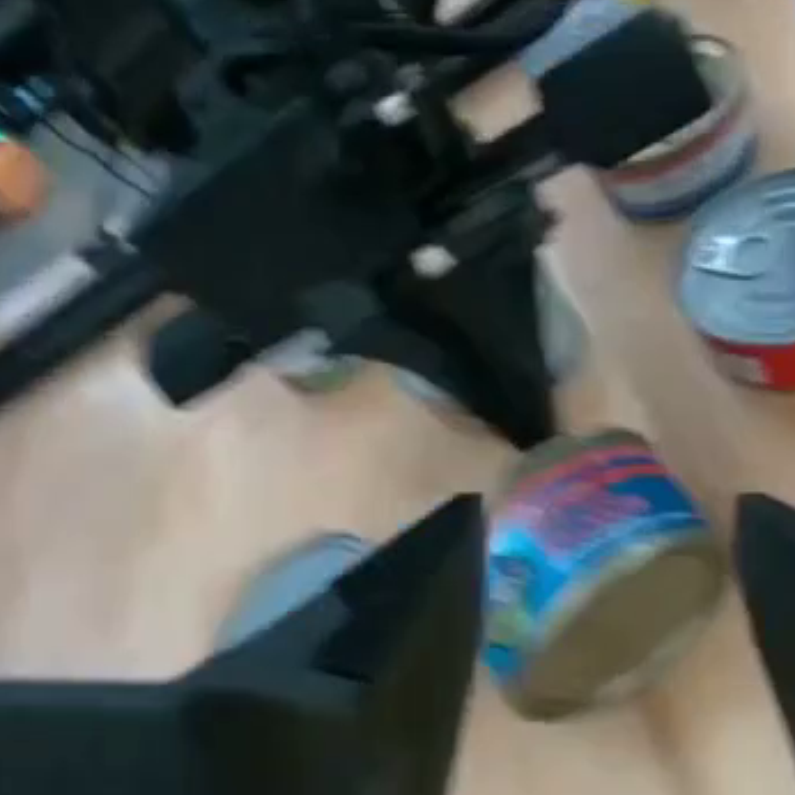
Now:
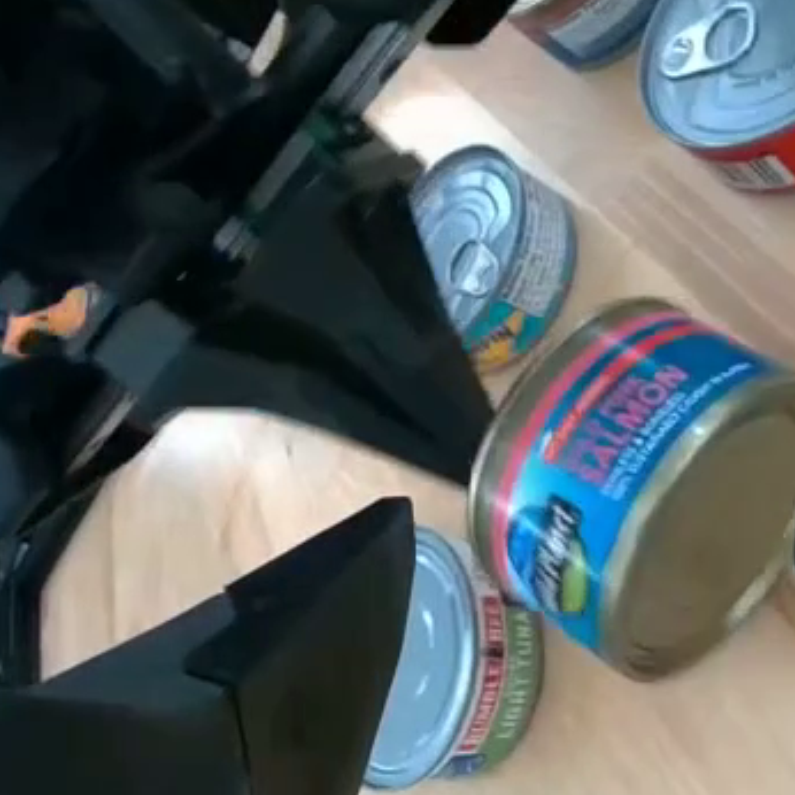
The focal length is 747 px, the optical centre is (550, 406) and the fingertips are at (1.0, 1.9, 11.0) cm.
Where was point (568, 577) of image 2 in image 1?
[511, 619]
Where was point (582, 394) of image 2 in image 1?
[565, 488]
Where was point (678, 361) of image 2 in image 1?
[642, 493]
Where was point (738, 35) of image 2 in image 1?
[758, 259]
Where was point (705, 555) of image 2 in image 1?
[607, 639]
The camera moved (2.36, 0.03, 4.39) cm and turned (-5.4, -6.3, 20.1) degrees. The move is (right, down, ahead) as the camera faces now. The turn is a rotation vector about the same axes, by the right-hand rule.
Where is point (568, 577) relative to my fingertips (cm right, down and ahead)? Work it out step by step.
Same point in image 1: (511, 619)
Lens distortion: small
Without the rotation = (511, 619) rotated by (5.4, 6.3, -20.1) degrees = (654, 533)
Shift in x = 654 − 568 = 86 px
Pixels from centre = 654 − 550 = 104 px
Depth = (focal length × move right − pixels from centre × move ahead) ÷ shift = (747 × 2.36 − 104 × 4.39) ÷ 86 = (1762.92 − 456.56) ÷ 86 = 1306.36 ÷ 86 = 15.2 cm
Right of the camera = (x − centre x) × depth ÷ focal length = (568 − 550) × 15.2 ÷ 747 = 0.4 cm
Down from the camera = (y − centre y) × depth ÷ focal length = (577 − 406) × 15.2 ÷ 747 = 3.5 cm
Offset = (right, down, depth) − fingertips = (0.4, 3.5, 15.2) − (1.0, 1.9, 11.0) = (-0.6, 1.6, 4.2) cm
Between the fingers? no
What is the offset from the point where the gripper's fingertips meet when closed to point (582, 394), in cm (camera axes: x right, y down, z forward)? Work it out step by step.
Same point in image 1: (565, 488)
Lens distortion: small
Without the rotation = (565, 488) rotated by (5.4, 6.3, -20.1) degrees = (661, 395)
Shift in x = 661 − 582 = 79 px
Pixels from centre = 661 − 550 = 111 px
Depth = (focal length × move right − pixels from centre × move ahead) ÷ shift = (747 × 2.36 − 111 × 4.39) ÷ 79 = (1762.92 − 487.29) ÷ 79 = 1275.63 ÷ 79 = 16.1 cm
Right of the camera = (x − centre x) × depth ÷ focal length = (582 − 550) × 16.1 ÷ 747 = 0.7 cm
Down from the camera = (y − centre y) × depth ÷ focal length = (394 − 406) × 16.1 ÷ 747 = -0.3 cm
Offset = (right, down, depth) − fingertips = (0.7, -0.3, 16.1) − (1.0, 1.9, 11.0) = (-0.3, -2.2, 5.1) cm
Between the fingers? no
